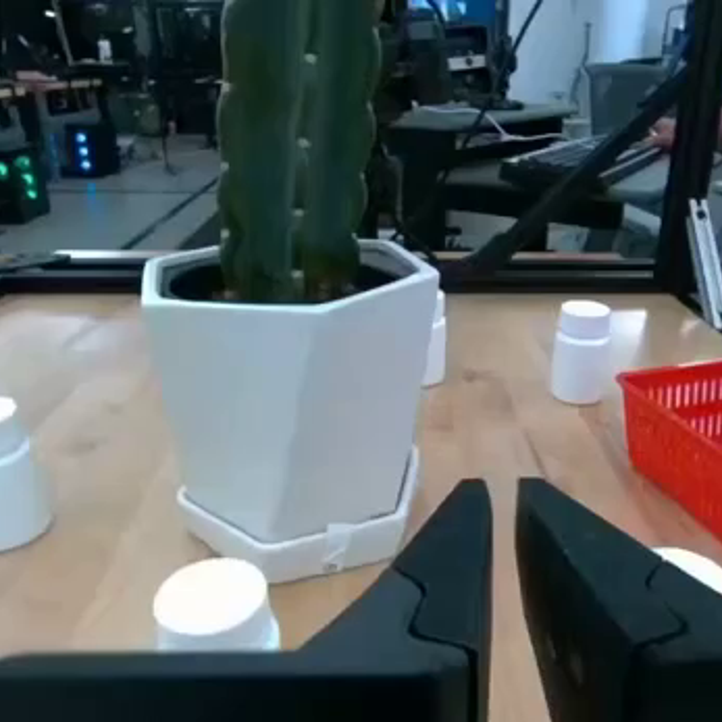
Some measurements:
Sorting objects by depth in ascending order, with depth measured from the camera, which comes last, the white-capped bottle at pixel (579, 375) or the green cactus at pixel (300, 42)?
Answer: the white-capped bottle
In a selfie-style mirrored version of this photo, is the white-capped bottle at pixel (579, 375) on the left side?
Answer: yes
If the white-capped bottle at pixel (579, 375) were pushed toward the right edge of the photo, would it get horizontally farther from the green cactus?
Answer: yes
If the green cactus and the white-capped bottle at pixel (579, 375) swapped places, would the green cactus look smaller to the camera afterward?
Answer: yes
After mirroring the image left-to-right, which would appear higher, the white-capped bottle at pixel (579, 375) or the green cactus?
Answer: the green cactus
